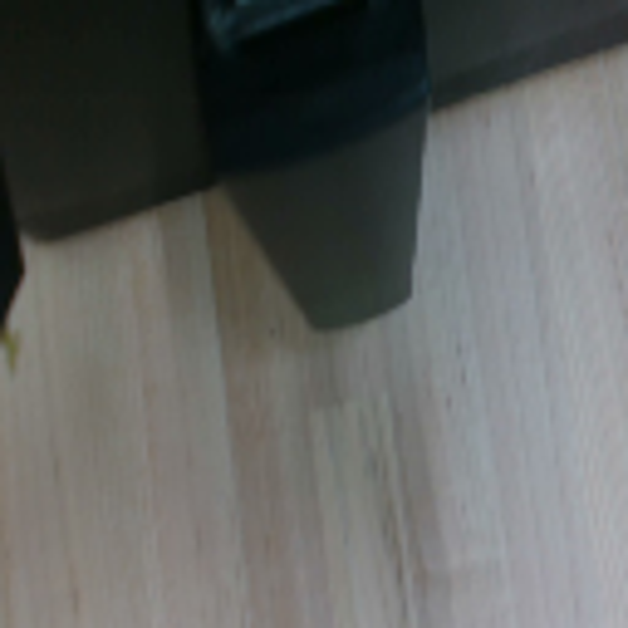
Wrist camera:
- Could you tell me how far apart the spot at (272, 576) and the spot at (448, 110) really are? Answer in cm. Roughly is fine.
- approximately 16 centimetres
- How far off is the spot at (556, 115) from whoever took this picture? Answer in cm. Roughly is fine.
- approximately 24 centimetres
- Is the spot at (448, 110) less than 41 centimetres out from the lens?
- yes
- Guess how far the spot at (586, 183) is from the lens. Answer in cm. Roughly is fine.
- approximately 24 centimetres
